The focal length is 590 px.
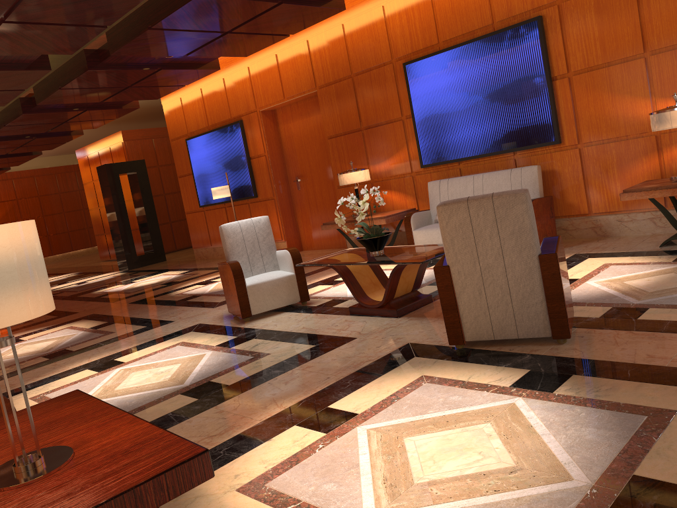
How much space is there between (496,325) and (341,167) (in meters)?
5.96

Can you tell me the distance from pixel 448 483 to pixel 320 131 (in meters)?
8.22

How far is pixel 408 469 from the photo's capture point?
2401 millimetres

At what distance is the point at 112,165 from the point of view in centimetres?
1347

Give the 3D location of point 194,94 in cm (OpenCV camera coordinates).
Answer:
(-288, -272, 1174)

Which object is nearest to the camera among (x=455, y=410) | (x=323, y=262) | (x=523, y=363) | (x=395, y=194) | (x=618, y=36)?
(x=455, y=410)

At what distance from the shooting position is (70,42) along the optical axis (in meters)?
6.66

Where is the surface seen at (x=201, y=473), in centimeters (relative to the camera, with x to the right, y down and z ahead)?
(-39, 68, 165)

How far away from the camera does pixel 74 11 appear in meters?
5.72

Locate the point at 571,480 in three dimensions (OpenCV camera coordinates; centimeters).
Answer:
(84, 90, 212)

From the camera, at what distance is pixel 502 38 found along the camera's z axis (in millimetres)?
6946

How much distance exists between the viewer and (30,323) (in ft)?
27.4

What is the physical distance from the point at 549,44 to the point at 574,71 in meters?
0.42

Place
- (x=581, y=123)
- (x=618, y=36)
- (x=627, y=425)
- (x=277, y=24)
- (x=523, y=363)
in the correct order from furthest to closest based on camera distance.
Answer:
(x=277, y=24) > (x=581, y=123) > (x=618, y=36) > (x=523, y=363) > (x=627, y=425)

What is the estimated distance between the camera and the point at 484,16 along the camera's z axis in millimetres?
7097

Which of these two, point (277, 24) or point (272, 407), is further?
point (277, 24)

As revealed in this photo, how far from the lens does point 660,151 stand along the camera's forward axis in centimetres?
606

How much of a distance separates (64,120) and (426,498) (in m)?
11.3

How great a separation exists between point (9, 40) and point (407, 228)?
5.02 metres

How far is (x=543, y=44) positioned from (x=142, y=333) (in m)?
5.42

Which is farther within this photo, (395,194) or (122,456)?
(395,194)

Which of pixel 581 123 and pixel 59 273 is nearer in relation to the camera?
pixel 581 123

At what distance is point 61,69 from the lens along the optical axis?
8.59 metres
